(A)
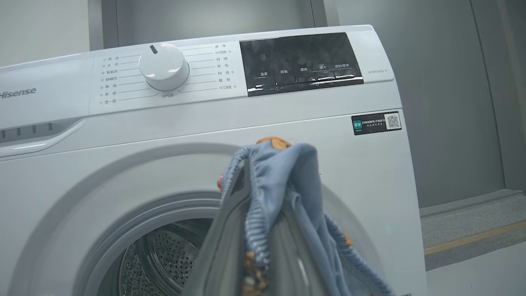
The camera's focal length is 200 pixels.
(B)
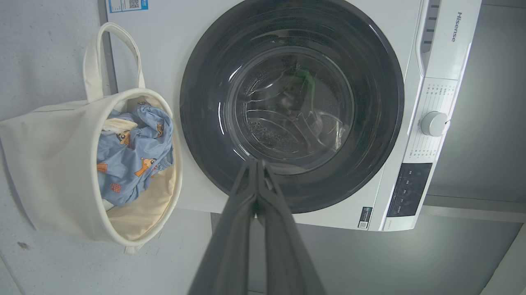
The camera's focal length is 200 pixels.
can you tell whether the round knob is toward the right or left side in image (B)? Right
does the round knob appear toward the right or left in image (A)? Left
